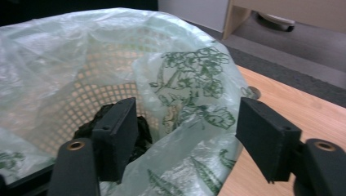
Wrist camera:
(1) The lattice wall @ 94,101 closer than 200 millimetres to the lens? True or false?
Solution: false
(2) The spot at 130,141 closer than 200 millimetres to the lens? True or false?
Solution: true
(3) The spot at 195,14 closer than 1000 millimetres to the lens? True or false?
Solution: false
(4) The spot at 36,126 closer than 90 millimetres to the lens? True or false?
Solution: false
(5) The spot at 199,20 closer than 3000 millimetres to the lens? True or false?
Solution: true
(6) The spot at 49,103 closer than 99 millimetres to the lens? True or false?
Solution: false
